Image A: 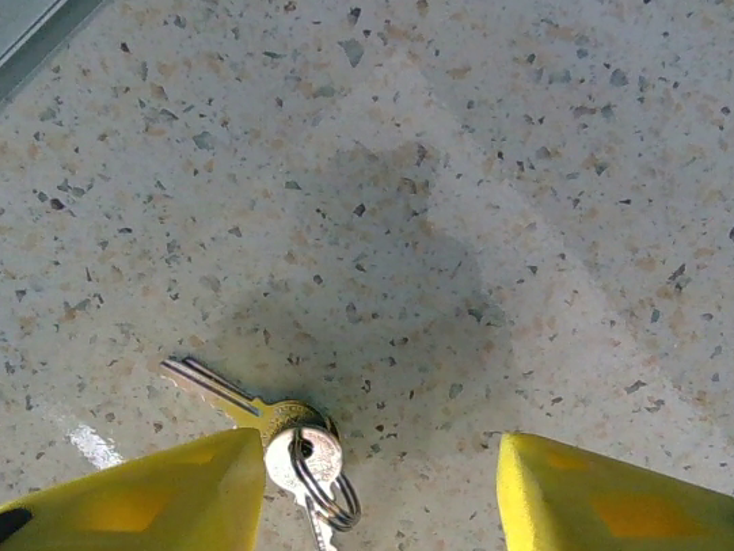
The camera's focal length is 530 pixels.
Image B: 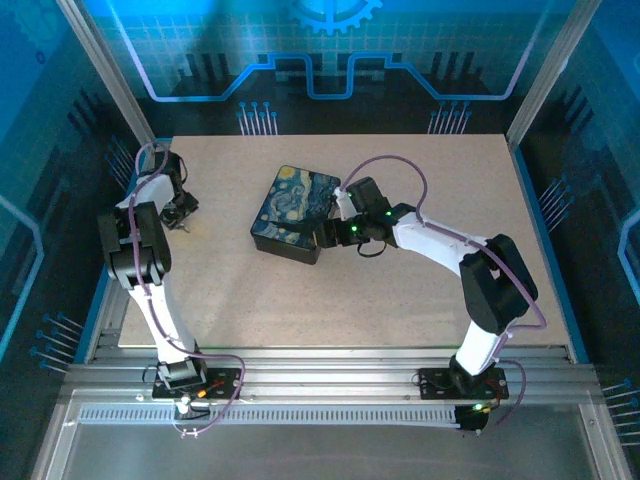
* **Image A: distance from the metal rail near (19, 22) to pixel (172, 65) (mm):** 37
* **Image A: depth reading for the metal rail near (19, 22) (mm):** 112
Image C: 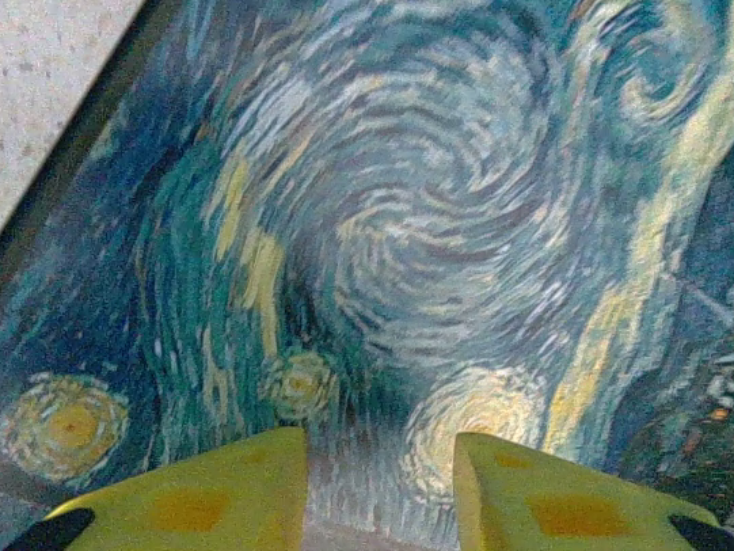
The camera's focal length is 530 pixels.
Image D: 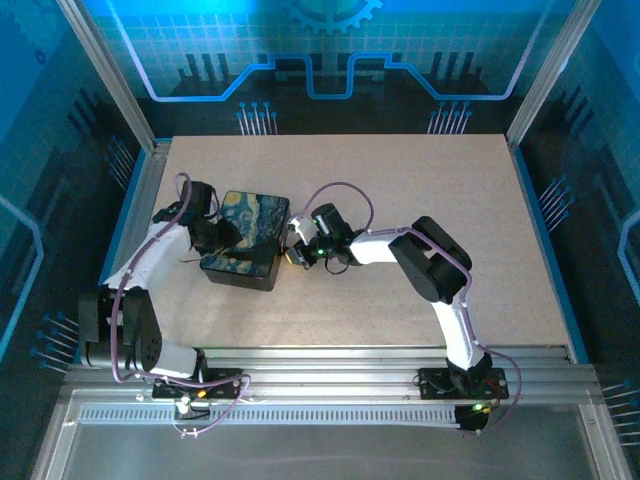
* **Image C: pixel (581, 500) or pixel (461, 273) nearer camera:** pixel (581, 500)
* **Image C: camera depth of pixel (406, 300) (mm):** 90
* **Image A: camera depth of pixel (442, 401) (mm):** 117
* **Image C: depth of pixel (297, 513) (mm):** 86
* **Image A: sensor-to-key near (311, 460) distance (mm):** 111
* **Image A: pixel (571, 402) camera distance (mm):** 117
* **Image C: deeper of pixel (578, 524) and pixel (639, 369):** pixel (639, 369)
